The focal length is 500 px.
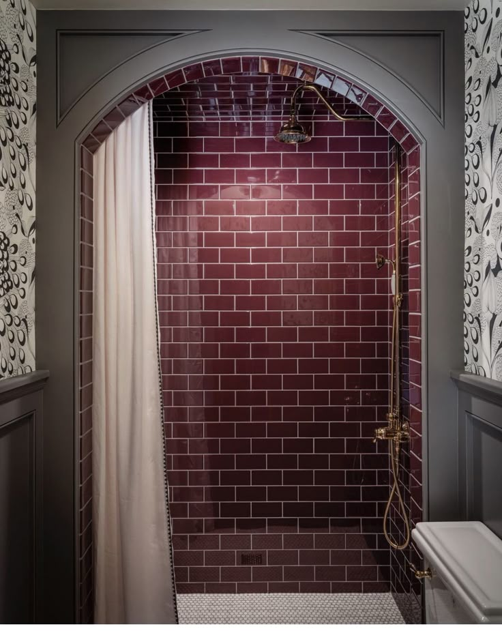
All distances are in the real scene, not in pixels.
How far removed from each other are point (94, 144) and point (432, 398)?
1.68 metres

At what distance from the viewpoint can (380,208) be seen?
2.72 meters

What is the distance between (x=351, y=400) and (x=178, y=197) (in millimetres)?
1451

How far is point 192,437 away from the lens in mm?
2750

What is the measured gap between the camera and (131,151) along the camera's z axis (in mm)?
2154

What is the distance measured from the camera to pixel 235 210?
9.02 ft

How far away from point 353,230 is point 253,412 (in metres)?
1.13

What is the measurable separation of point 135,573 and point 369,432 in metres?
1.37

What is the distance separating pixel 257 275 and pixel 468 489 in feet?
4.78

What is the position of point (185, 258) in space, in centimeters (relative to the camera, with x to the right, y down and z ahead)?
(-35, -31, 274)

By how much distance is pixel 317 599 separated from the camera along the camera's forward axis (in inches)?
106

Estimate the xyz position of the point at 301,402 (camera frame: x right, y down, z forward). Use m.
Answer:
(0.27, 0.48, 2.76)

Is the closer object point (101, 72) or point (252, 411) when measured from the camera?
point (101, 72)

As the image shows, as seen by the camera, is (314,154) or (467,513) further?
(314,154)

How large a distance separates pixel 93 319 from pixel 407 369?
4.60 ft

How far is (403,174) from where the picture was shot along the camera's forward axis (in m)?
2.39

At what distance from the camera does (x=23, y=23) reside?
1.84m

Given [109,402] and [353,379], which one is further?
[353,379]

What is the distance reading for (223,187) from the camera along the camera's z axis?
2746 mm

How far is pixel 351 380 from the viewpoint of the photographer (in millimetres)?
2746

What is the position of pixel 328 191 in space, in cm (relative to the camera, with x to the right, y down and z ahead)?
(42, -67, 274)
